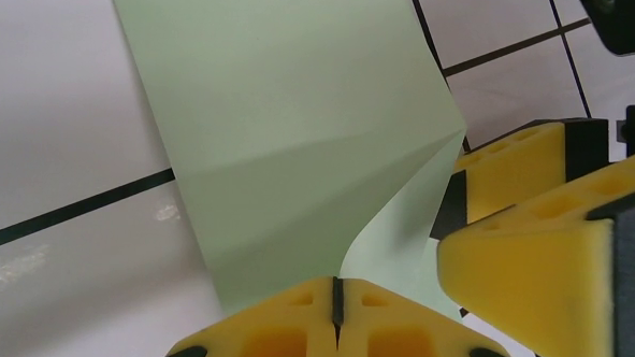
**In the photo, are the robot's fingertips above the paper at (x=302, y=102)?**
No.

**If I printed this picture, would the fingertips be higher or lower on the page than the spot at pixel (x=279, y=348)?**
The fingertips are higher in the picture.

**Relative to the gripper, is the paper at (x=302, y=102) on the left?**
Yes

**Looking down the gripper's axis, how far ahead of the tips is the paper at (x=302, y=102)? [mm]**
82mm in the pointing direction.

